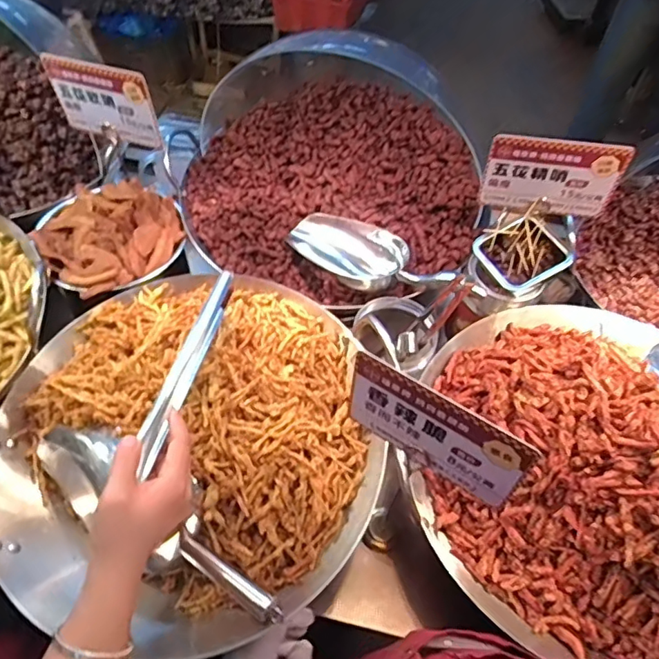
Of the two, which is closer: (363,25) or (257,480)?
(257,480)

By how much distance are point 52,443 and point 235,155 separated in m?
0.432

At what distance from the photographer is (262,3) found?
174.2 cm

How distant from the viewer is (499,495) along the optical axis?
40.1 cm

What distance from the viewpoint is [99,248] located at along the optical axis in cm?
63.1

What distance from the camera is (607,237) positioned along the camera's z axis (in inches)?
26.69

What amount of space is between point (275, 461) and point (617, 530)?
0.979 ft

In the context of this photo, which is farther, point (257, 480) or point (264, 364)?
point (264, 364)

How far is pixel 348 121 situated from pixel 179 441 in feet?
1.617

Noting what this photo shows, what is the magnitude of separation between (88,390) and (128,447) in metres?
0.147

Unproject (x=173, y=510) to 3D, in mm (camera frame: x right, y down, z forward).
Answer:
(-119, 138, 404)

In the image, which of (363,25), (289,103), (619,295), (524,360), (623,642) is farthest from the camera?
(363,25)

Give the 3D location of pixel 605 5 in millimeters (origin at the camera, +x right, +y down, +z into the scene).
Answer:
(757, -890, 1448)

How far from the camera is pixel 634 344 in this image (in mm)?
578

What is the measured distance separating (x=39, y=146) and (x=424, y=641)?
2.448 feet

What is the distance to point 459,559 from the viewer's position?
1.592ft

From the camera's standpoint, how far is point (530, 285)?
603 mm

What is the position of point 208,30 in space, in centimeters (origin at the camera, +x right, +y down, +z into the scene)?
(-42.7, -105.8, 186.7)

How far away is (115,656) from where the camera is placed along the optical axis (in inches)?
15.07

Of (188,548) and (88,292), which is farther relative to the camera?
(88,292)

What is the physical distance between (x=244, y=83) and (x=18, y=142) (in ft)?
4.451

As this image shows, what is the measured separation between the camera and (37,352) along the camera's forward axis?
1.810 feet

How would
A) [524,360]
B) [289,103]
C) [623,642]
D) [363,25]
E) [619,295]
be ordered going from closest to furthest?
[623,642] → [524,360] → [619,295] → [289,103] → [363,25]
